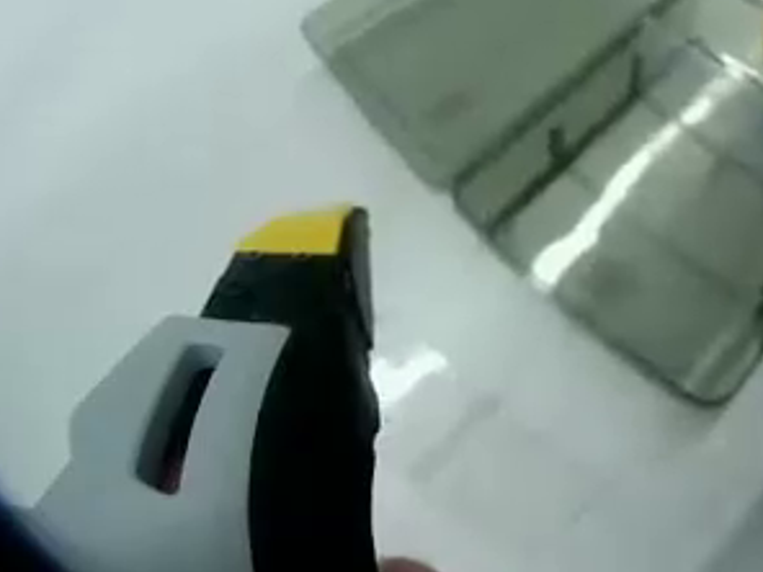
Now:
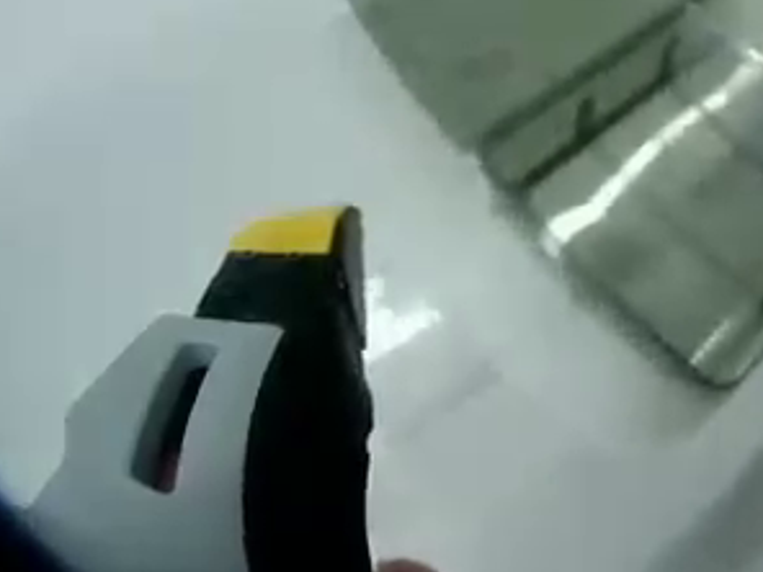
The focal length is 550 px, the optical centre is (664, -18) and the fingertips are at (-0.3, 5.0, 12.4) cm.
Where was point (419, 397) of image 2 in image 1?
[423, 441]
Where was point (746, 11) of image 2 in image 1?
[709, 17]
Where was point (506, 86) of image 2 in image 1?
[475, 122]
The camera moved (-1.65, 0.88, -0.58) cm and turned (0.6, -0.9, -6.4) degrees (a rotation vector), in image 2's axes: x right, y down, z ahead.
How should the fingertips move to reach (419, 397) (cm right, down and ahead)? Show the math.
Same point in image 1: (423, 441)
Lens distortion: too large to triangulate
Depth by eye ≈ 13.9 cm
Right of the camera ≈ -8.8 cm
Down from the camera ≈ 14.8 cm
Offset = (right, down, depth) - fingertips = (-8.8, 14.8, 13.9) - (-0.3, 5.0, 12.4) = (-8.5, 9.8, 1.5) cm
Between the fingers? no
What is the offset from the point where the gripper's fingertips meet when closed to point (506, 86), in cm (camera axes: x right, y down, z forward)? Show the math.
Same point in image 1: (475, 122)
Lens distortion: too large to triangulate
Depth by eye ≈ 21.5 cm
Right of the camera ≈ -6.5 cm
Down from the camera ≈ 4.2 cm
Offset = (right, down, depth) - fingertips = (-6.5, 4.2, 21.5) - (-0.3, 5.0, 12.4) = (-6.2, -0.8, 9.1) cm
Between the fingers? no
